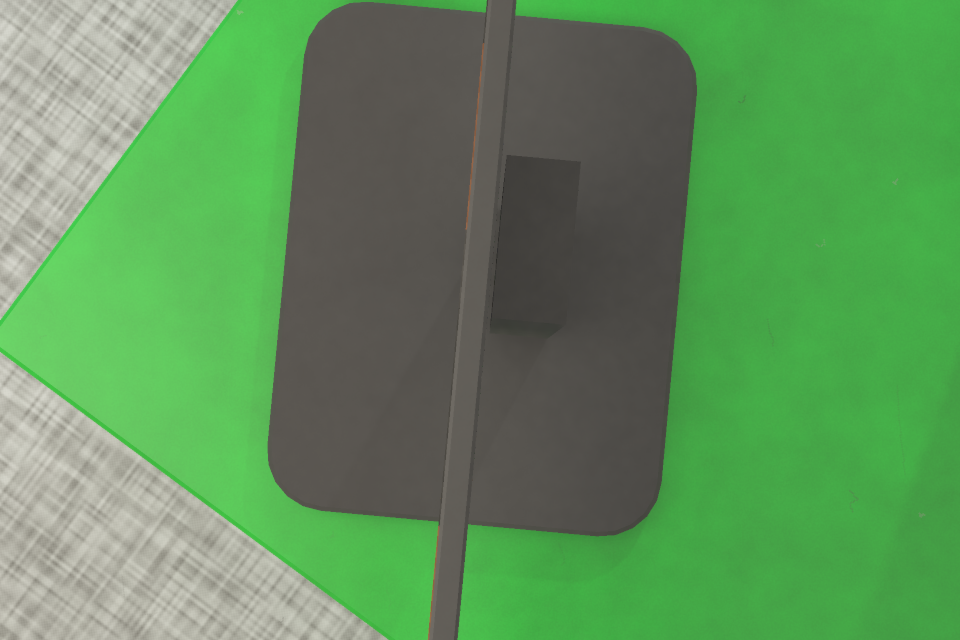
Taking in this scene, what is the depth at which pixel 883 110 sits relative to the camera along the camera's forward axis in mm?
1248

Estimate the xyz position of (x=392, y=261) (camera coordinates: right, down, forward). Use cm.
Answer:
(-3.8, -2.5, 123.7)

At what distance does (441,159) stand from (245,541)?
26.58 inches

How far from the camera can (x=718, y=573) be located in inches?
48.96

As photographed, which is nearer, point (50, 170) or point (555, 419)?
point (555, 419)

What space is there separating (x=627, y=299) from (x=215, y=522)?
2.247 feet

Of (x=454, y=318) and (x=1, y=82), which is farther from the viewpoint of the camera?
(x=1, y=82)

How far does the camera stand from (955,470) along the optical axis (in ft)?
4.083

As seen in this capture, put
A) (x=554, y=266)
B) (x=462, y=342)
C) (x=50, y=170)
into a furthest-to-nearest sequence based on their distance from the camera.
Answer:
(x=50, y=170) → (x=554, y=266) → (x=462, y=342)

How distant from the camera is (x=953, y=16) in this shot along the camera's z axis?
1.249m

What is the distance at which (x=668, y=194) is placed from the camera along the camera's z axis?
123.7 centimetres

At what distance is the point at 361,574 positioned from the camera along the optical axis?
124.4 centimetres

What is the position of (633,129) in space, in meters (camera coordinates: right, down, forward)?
(0.066, -0.082, 1.238)

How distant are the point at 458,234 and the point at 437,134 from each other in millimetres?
44

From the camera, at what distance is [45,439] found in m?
1.866

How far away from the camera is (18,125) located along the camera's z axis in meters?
1.871

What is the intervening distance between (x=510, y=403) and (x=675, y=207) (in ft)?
0.361
